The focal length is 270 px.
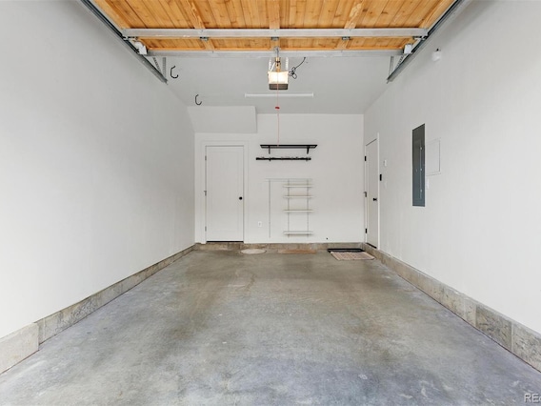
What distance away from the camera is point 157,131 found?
4.07 metres

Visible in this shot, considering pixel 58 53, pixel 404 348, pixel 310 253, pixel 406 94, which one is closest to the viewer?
pixel 404 348

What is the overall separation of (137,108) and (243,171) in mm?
2853

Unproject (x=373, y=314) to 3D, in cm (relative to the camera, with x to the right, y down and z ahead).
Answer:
(94, 101, 243)

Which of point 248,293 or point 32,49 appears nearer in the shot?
point 32,49

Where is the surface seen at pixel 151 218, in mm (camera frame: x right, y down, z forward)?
(-1635, 218, 3860)

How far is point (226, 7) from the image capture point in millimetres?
2396

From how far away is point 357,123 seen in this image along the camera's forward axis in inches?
233

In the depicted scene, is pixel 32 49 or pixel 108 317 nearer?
pixel 32 49

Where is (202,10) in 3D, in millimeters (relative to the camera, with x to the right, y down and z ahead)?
(-597, -1712, 2448)

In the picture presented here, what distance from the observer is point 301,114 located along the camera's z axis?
19.5ft

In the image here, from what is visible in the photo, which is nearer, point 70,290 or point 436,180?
point 70,290

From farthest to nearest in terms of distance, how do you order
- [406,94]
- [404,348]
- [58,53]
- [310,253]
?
[310,253] > [406,94] > [58,53] > [404,348]

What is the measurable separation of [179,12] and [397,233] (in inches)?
147

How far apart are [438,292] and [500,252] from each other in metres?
0.91

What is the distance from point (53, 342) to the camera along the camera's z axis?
2031mm

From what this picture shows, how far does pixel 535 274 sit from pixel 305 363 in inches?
61.8

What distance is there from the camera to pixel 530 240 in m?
1.71

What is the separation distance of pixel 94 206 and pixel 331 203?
451 cm

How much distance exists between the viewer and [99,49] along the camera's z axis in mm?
2698

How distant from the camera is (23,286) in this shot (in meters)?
1.89

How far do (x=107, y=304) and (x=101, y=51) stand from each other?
247cm

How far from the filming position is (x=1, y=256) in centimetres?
175
